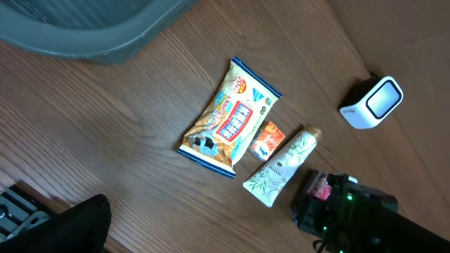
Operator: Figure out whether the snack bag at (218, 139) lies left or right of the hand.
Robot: left
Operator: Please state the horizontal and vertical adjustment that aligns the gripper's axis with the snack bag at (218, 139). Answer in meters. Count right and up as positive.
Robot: (-0.016, -0.154)
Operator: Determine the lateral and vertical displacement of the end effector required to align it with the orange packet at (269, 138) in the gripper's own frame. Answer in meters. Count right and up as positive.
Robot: (0.094, -0.168)
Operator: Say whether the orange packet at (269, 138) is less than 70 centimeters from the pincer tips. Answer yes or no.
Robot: Yes
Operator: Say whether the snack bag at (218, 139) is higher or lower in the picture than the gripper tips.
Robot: Higher
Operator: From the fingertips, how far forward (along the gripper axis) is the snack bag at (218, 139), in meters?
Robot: 0.334
